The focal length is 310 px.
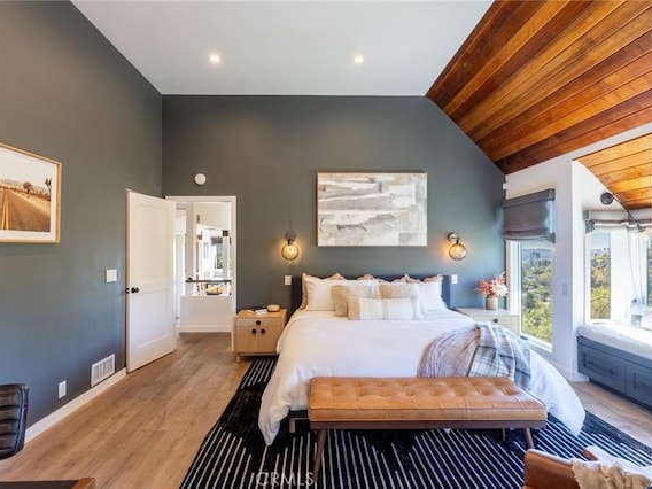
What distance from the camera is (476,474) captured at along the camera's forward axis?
200 centimetres

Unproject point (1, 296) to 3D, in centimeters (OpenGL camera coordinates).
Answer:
(-225, -36, -216)

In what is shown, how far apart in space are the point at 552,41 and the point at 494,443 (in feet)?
10.8

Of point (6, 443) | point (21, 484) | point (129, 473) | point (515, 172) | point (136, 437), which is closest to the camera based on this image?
point (21, 484)

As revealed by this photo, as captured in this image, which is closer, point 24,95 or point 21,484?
point 21,484

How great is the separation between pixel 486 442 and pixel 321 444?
4.23 feet

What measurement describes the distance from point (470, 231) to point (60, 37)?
5.03 m

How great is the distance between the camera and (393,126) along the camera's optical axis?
4468 millimetres

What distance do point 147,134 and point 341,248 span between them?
9.90 ft

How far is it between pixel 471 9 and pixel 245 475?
13.5 feet

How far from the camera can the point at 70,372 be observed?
2.77m

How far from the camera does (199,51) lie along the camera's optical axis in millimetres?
3413

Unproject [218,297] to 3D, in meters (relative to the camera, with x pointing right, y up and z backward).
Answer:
(-1.88, -0.93, -5.41)

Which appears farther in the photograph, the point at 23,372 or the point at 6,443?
the point at 23,372

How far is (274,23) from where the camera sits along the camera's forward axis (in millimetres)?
2951

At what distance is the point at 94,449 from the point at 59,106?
2.80m

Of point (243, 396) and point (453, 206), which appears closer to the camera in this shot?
point (243, 396)

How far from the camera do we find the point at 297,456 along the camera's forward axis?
216 cm

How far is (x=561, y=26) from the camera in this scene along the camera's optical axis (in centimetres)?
247

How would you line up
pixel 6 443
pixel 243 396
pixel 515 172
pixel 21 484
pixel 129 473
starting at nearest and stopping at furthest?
pixel 21 484, pixel 6 443, pixel 129 473, pixel 243 396, pixel 515 172

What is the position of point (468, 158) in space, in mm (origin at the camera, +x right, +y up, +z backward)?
(2093, 1253, -4515)

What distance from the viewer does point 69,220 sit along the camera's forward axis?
9.18 feet

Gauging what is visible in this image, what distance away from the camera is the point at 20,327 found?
2.29 metres
